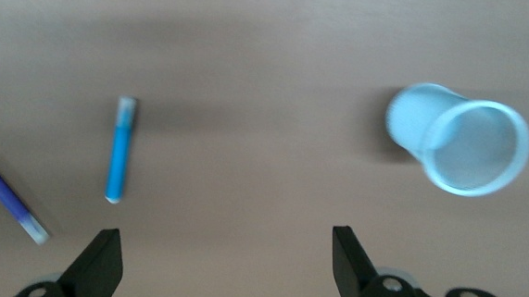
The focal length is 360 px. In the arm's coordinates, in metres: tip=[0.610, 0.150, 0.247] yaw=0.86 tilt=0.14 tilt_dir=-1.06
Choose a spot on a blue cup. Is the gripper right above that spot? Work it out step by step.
Blue cup: pixel (459, 139)
Where the gripper would land: (249, 101)
Error right in the picture ≈ 0.228 m
Error up in the picture ≈ -0.038 m
Picture right, in the arm's axes = (cos(yaw), sin(yaw)) = (cos(0.86), sin(0.86)) = (0.652, 0.758)
Picture up, in the arm's axes = (-sin(yaw), cos(yaw)) = (-0.758, 0.652)
Move = error right × picture right + error up × picture up = 0.228 × (0.652, 0.758) + (-0.038) × (-0.758, 0.652) = (0.177, 0.148) m
Target = tip + move = (0.610, 0.150) + (0.177, 0.148) = (0.787, 0.298) m
Distance to move = √(0.177² + 0.148²) = 0.231 m
Lined up (within 0.02 m)? 0.231 ≥ 0.02, so no
